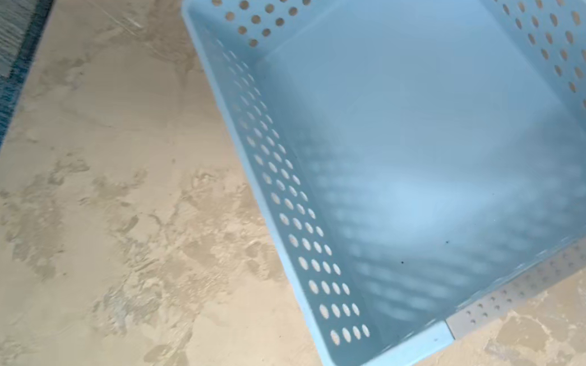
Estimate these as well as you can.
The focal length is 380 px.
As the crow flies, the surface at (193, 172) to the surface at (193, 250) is 7.4 cm.
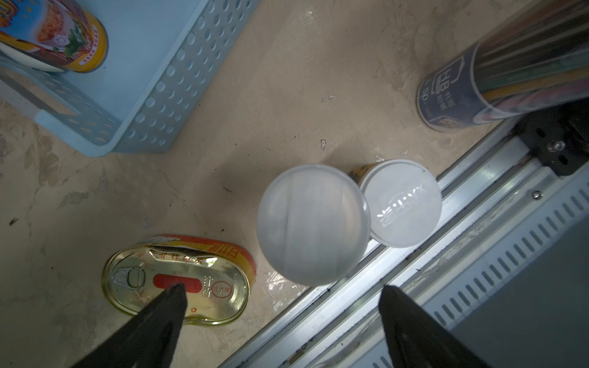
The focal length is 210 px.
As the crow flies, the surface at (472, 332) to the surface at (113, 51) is 49.3 cm.
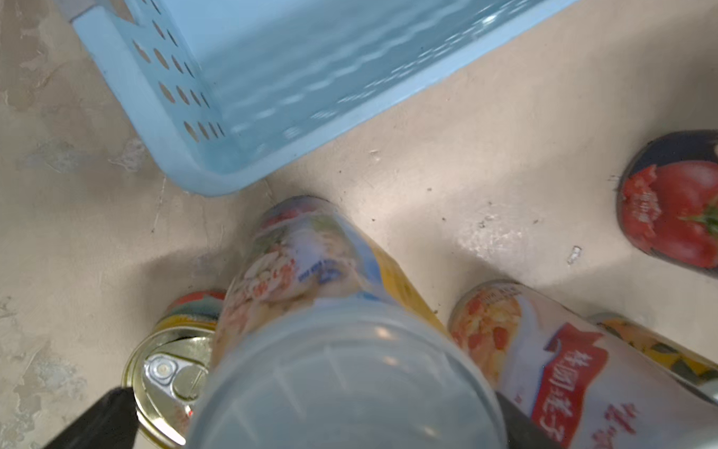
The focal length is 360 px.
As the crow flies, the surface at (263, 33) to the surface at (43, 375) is 21.8 cm.
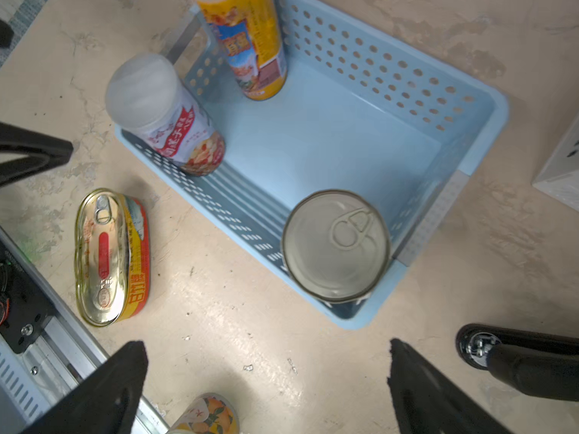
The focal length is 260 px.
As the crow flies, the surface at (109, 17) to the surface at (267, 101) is 30.4 cm.
